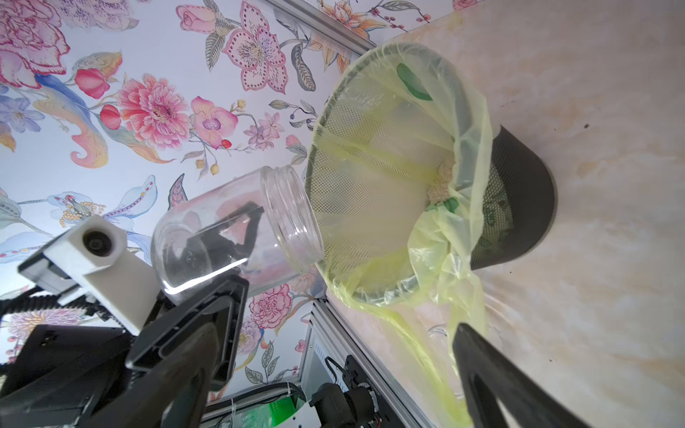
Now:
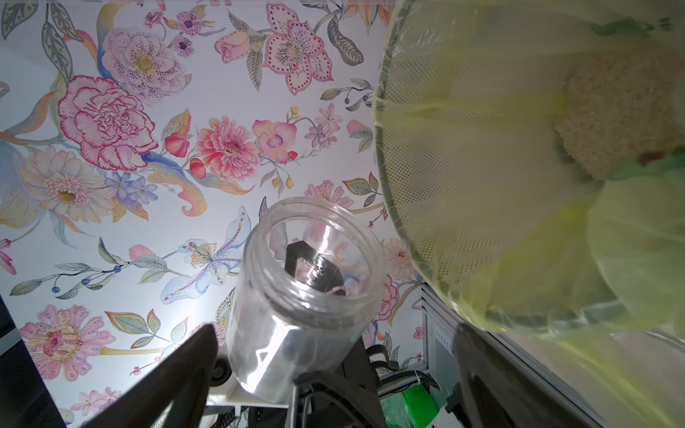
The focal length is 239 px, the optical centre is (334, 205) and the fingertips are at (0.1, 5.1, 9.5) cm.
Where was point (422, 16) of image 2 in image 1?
[362, 83]
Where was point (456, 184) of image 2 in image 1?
[359, 209]
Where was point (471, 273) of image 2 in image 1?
[352, 269]
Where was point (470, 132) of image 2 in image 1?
[377, 175]
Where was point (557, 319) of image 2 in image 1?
[389, 290]
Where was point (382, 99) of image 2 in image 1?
[322, 126]
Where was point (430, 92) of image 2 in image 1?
[357, 136]
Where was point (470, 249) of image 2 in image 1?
[356, 257]
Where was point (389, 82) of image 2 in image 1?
[330, 116]
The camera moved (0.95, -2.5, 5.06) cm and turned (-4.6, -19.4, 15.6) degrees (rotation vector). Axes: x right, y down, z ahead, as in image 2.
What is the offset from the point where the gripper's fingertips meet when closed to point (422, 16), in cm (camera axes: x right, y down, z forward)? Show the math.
Match in image 1: (362, 83)
Lens distortion: small
Corrected for the turn = (362, 83) rotated by (4.6, 19.4, -15.6) degrees = (410, 31)
Parallax in y = 31 - 16 = 15 px
Pixels from centre = 31 - 205 = -174 px
Depth = (focal length * move down - pixels from centre * move ahead) / parallax = (239 * (-2.5) - (-174) * 5.06) / 15 = (-597.5 - (-880.44)) / 15 = 282.94 / 15 = 18.9 cm
Right of the camera: about 6.9 cm
Down from the camera: about -13.9 cm
From the fingertips = (right, down, depth) - fingertips = (6.9, -13.9, 18.9) - (0.1, 5.1, 9.5) = (6.8, -19.0, 9.4) cm
Between the fingers? no
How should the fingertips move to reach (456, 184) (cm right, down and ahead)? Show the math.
Match in image 1: (359, 209)
Lens distortion: small, but non-square pixels can throw off triangulation
Depth: about 27.2 cm
Right of the camera = (x - centre x) * depth / focal length = (456 - 334) * 27.2 / 239 = 13.9 cm
Down from the camera = (y - centre y) * depth / focal length = (184 - 205) * 27.2 / 239 = -2.4 cm
From the fingertips = (right, down, depth) - fingertips = (13.9, -2.4, 27.2) - (0.1, 5.1, 9.5) = (13.8, -7.5, 17.7) cm
Between the fingers? no
